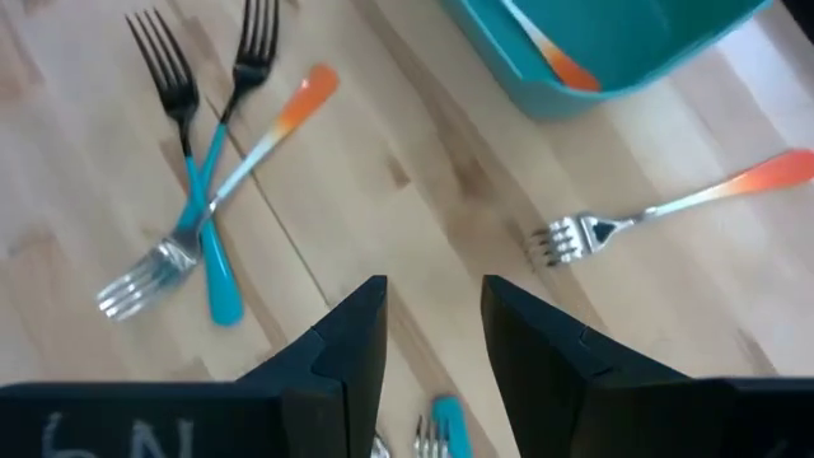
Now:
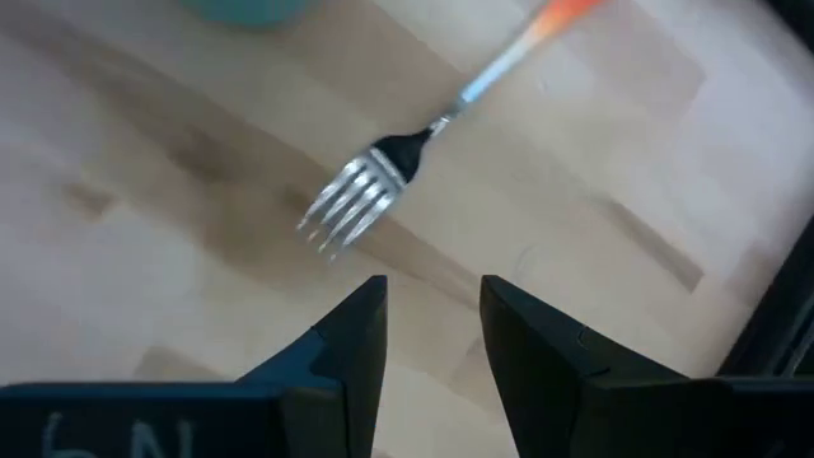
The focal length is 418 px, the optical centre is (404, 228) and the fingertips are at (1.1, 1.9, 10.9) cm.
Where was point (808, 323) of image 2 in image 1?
out of view
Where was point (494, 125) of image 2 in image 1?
[668, 239]
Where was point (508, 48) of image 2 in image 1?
[699, 192]
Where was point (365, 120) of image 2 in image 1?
[580, 198]
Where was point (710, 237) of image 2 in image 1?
out of view
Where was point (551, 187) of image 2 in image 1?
[699, 302]
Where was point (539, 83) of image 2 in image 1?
[719, 222]
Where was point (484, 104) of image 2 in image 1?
[667, 222]
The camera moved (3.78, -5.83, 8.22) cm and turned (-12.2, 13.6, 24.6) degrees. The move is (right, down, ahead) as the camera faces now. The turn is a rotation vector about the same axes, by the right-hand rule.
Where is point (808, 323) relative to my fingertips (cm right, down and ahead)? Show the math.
In image 1: out of view, so can't triangulate
Depth by eye: about 24.3 cm
Right of the camera: about 23.9 cm
Down from the camera: about 5.6 cm
From the fingertips = (right, down, depth) - fingertips = (23.9, 5.6, 24.3) - (1.1, 1.9, 10.9) = (22.8, 3.7, 13.4) cm
If I closed now, would that point be between the fingertips? no
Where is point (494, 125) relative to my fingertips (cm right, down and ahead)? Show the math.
In image 1: (668, 239)
Lens distortion: small
Corrected for the turn = (668, 239) rotated by (12.2, -13.6, -24.6) degrees = (520, 70)
Disparity in y = 70 - 125 = -55 px
Pixels from centre = 70 - 228 = -158 px
Depth = (focal length * move down - pixels from centre * move ahead) / disparity = (418 * (-5.83) - (-158) * 8.22) / (-55) = (-2436.94 - (-1298.76)) / (-55) = -1138.18 / (-55) = 20.7 cm
Right of the camera = (x - centre x) * depth / focal length = (494 - 404) * 20.7 / 418 = 4.5 cm
Down from the camera = (y - centre y) * depth / focal length = (125 - 228) * 20.7 / 418 = -5.1 cm
From the fingertips = (right, down, depth) - fingertips = (4.5, -5.1, 20.7) - (1.1, 1.9, 10.9) = (3.4, -7.0, 9.8) cm
If I closed now, would that point be between the fingertips? no
